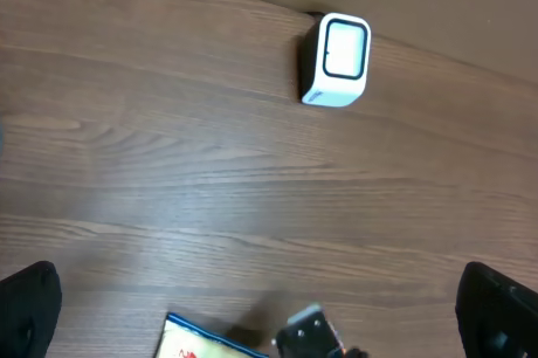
In this image, is the white barcode scanner narrower than 60 millimetres? -> no
